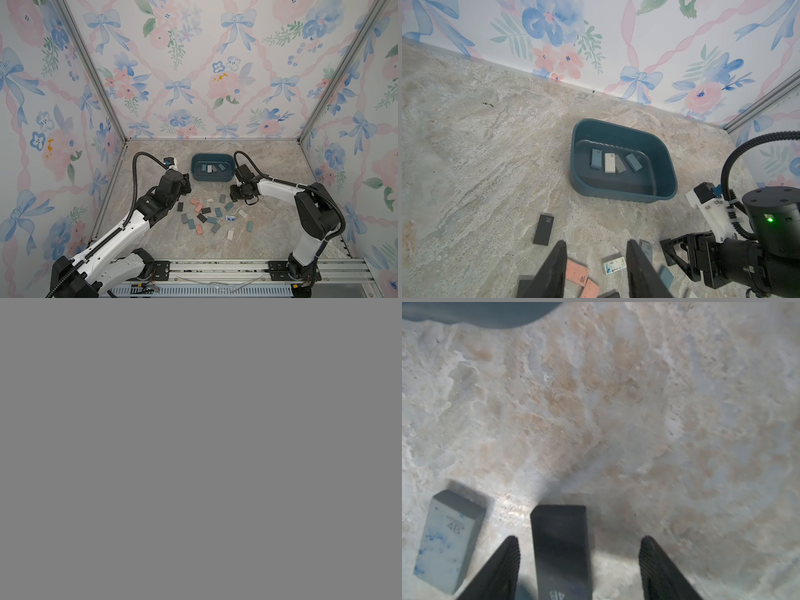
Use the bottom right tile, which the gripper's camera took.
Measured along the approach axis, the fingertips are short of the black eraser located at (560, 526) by 0.2 in.
